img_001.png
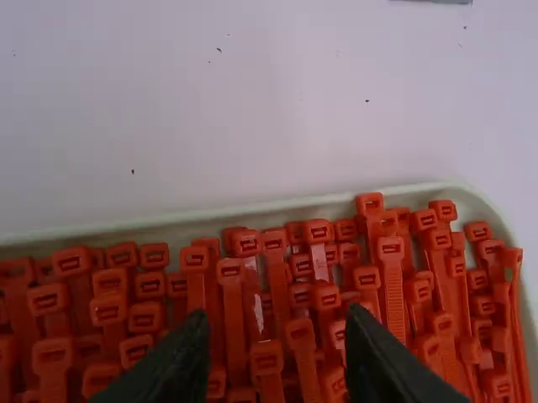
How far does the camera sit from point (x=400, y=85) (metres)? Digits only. 0.163
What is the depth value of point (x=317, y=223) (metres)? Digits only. 0.118
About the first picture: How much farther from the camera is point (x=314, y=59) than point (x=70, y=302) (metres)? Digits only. 0.055
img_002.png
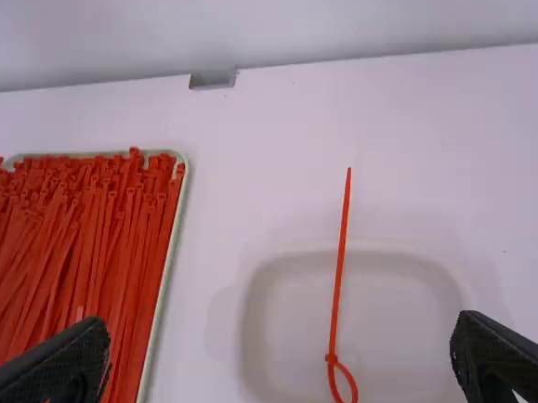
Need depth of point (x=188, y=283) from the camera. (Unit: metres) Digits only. 0.369
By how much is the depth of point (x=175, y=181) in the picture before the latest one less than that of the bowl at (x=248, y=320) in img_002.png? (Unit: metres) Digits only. 0.191
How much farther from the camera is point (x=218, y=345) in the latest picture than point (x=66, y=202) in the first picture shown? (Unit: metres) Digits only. 0.225
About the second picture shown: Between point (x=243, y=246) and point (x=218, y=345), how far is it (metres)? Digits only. 0.098
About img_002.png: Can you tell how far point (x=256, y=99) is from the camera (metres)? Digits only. 0.465
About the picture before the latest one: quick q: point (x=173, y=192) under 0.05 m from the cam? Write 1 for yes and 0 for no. 0
